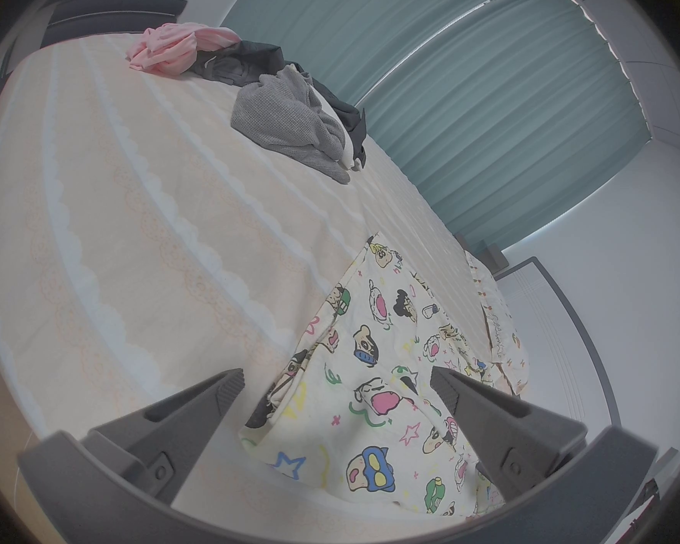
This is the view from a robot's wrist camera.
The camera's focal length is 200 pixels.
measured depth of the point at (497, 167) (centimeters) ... 112
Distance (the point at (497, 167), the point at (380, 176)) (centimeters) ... 122
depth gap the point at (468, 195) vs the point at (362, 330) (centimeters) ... 112
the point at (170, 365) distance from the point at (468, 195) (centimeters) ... 176
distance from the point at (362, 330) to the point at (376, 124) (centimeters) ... 153
